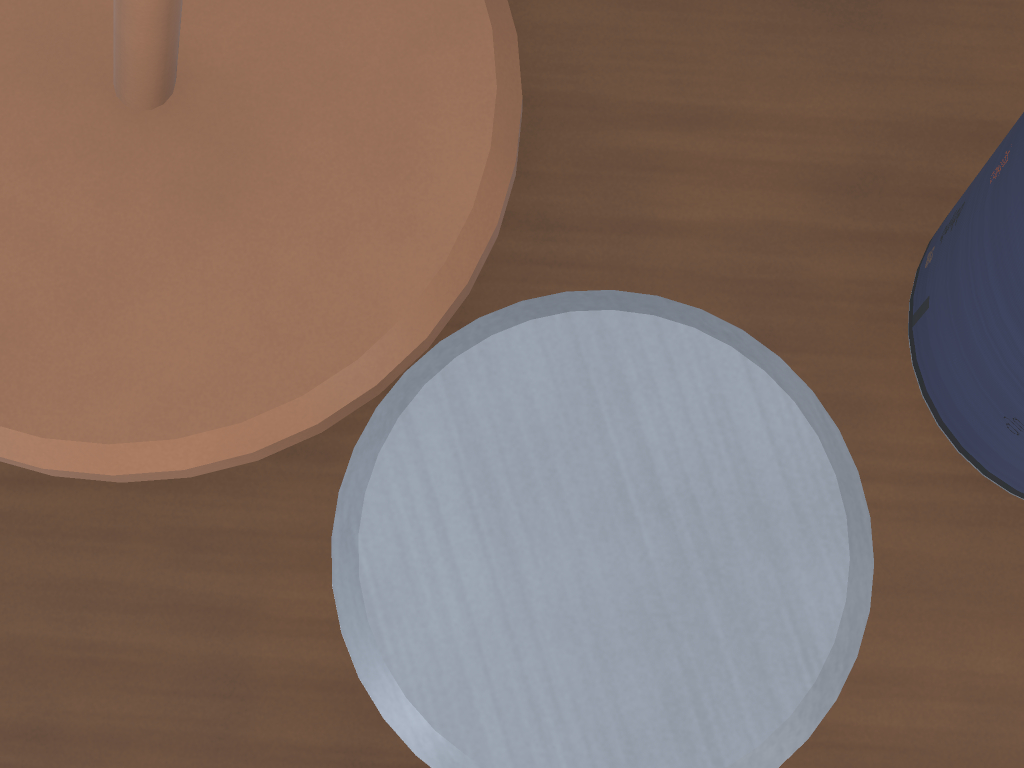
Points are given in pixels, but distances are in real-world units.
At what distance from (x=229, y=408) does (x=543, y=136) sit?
87 mm

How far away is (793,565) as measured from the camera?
9.62 inches

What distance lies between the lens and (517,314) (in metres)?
0.254

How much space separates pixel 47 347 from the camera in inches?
13.63

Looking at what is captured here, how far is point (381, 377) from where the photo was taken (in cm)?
35.0

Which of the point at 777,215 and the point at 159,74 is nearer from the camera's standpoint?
the point at 159,74

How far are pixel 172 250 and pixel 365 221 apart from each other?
37mm

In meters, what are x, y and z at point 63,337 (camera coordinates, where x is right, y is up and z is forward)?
(-0.085, 0.009, 0.347)

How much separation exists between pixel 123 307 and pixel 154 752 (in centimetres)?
8.5

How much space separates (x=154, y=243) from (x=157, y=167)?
0.015m

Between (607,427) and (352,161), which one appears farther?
(352,161)

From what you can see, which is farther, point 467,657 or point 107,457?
point 107,457

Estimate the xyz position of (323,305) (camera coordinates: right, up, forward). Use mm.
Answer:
(-36, 15, 348)

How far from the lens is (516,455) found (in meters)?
0.248

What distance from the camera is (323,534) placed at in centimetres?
35.6

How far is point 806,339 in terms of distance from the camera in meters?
0.365

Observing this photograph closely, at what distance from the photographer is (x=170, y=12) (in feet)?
1.047

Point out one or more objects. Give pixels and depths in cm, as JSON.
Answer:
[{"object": "can", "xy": [602, 544], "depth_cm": 24.5}]
